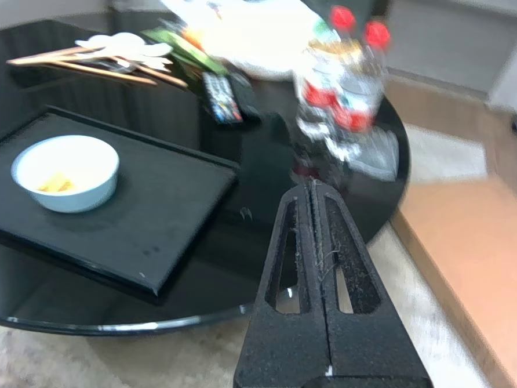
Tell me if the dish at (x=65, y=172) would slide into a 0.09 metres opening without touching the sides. No.
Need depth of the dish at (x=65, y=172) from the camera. 513 millimetres.
